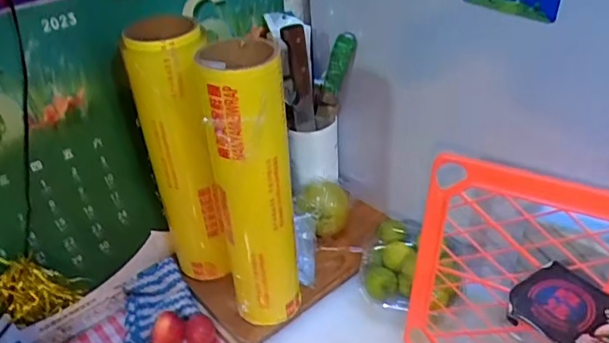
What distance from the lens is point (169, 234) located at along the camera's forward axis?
2.607ft

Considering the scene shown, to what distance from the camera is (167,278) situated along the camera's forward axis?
78.3cm

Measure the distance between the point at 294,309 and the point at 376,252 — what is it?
0.460ft

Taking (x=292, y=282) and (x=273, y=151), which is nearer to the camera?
(x=273, y=151)

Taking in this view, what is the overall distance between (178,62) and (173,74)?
16 mm

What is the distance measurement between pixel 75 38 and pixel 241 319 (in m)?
0.41

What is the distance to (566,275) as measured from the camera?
0.53 metres

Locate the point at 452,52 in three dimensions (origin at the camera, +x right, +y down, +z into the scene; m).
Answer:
(0.194, -0.156, 0.690)

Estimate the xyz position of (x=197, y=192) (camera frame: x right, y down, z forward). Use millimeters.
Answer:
(-142, 28, 695)

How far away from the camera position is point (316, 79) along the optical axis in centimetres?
83.1

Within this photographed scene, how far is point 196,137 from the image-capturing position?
0.64 metres

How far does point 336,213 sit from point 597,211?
38.2 cm

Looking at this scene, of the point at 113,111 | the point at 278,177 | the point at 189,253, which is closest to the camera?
the point at 278,177

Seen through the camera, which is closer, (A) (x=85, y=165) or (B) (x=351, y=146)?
(A) (x=85, y=165)

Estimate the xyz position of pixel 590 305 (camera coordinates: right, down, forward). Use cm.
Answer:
(28.9, 13.6, 53.4)

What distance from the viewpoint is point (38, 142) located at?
0.64 meters

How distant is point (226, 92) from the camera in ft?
1.68

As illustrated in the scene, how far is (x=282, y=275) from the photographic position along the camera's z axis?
679mm

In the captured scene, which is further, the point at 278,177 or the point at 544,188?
the point at 278,177

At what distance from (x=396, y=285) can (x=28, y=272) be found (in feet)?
1.57

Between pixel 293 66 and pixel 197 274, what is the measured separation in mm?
338

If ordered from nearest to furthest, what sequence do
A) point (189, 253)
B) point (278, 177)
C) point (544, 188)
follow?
point (544, 188), point (278, 177), point (189, 253)

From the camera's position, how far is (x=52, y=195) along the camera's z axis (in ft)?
2.23
